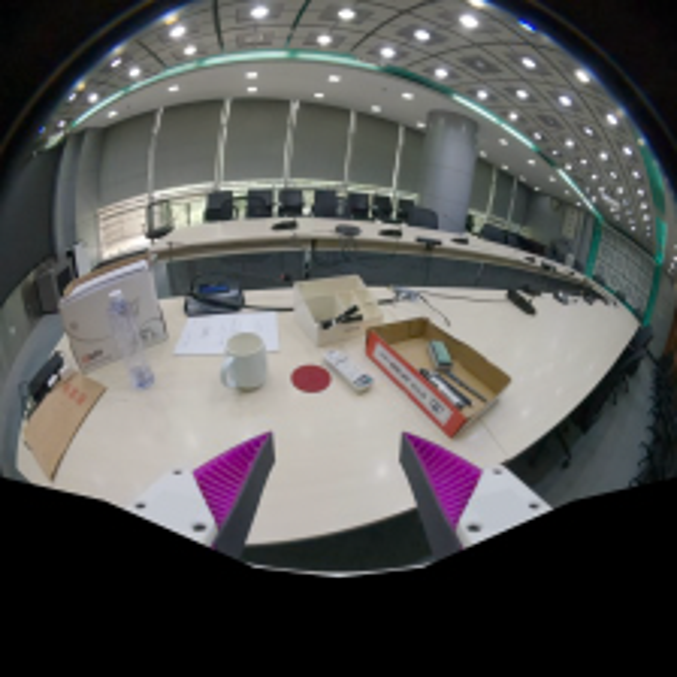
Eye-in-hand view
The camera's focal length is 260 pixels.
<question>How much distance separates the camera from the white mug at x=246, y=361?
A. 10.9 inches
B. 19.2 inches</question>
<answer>B</answer>
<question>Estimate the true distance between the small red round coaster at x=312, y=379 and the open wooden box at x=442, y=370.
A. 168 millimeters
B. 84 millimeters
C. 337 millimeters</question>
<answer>C</answer>
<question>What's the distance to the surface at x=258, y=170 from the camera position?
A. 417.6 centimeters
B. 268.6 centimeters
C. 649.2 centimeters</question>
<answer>A</answer>
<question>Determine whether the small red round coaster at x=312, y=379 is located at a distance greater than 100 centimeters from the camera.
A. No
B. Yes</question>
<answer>A</answer>
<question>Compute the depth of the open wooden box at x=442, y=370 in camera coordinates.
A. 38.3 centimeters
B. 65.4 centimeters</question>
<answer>B</answer>
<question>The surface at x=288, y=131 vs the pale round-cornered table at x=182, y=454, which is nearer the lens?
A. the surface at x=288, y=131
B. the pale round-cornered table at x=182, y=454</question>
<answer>B</answer>
